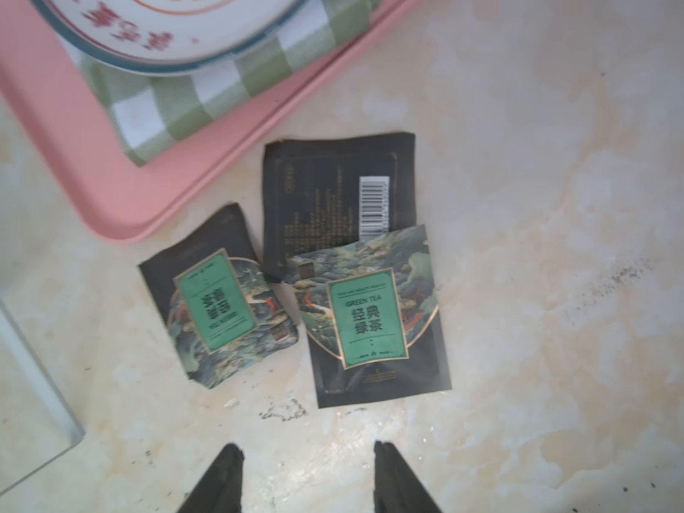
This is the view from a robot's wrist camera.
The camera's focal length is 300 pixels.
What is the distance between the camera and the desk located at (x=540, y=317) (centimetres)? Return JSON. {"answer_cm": 17.3}
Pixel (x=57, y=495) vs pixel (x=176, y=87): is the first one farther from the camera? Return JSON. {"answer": true}
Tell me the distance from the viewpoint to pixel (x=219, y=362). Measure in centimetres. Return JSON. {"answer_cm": 17.6}
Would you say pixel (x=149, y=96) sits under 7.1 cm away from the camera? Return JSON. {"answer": false}
